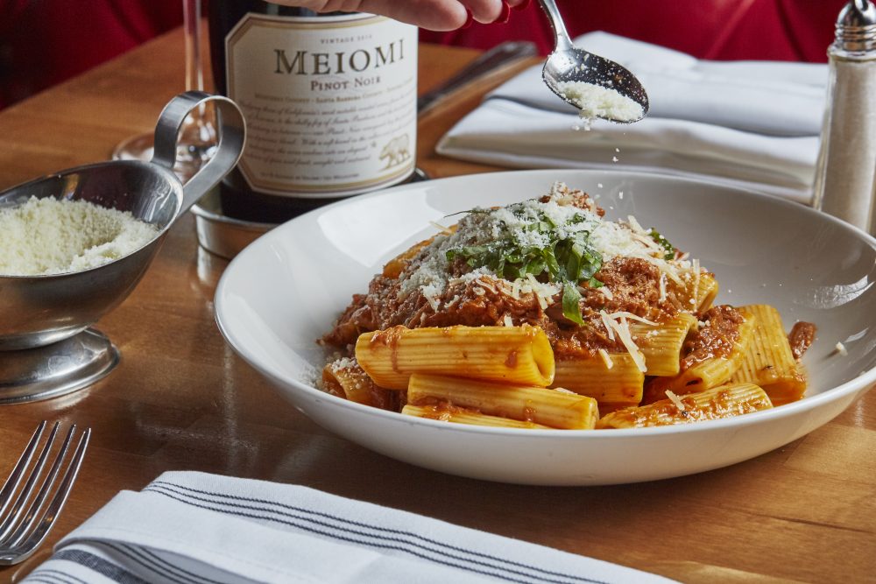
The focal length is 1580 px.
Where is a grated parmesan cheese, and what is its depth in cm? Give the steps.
Pixel: (600, 102)
Opposite edges: (556, 88), (643, 115)
Span in pixels = √((643 - 556)² + (115 - 88)²) = 91 px
Actual span ≈ 3.4 cm
Distance from the camera = focal length × actual span / span in pixels = 1580 × 3.4 / 91 = 59.0 cm
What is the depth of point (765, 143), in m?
0.73
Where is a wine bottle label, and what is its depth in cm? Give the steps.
Pixel: (325, 102)
Opposite edges: (225, 37), (413, 159)
Span in pixels = √((413 - 225)² + (159 - 37)²) = 224 px
Actual span ≈ 9.2 cm
Distance from the camera = focal length × actual span / span in pixels = 1580 × 9.2 / 224 = 64.9 cm
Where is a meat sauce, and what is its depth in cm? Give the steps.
Pixel: (517, 307)
Opposite edges: (341, 315), (680, 302)
Span in pixels = √((680 - 341)² + (315 - 302)²) = 339 px
Actual span ≈ 11.4 cm
Distance from the camera = focal length × actual span / span in pixels = 1580 × 11.4 / 339 = 53.1 cm
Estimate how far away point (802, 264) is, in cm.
60.4
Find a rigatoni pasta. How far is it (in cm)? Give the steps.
Pixel: (555, 327)
Opposite edges: (342, 316), (787, 341)
Span in pixels = √((787 - 342)² + (341 - 316)²) = 446 px
Actual span ≈ 14.9 cm
Distance from the camera = focal length × actual span / span in pixels = 1580 × 14.9 / 446 = 52.8 cm
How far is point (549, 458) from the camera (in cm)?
45.8
